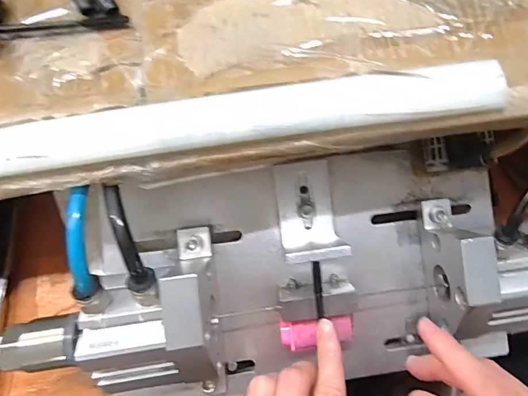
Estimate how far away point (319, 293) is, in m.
0.258
